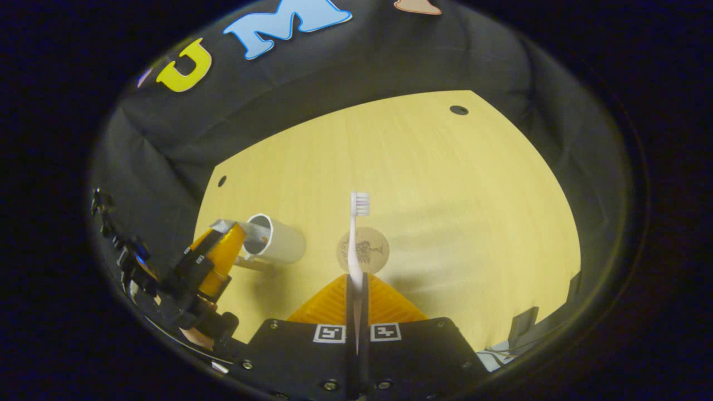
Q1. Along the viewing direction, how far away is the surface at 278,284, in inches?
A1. Roughly 12.3 in.

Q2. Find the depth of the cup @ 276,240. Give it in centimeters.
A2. About 25.4 cm from the camera.

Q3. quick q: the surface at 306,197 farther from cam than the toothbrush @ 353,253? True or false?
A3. true

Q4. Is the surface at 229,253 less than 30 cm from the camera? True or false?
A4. true

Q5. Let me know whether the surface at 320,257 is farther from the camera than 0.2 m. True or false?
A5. true

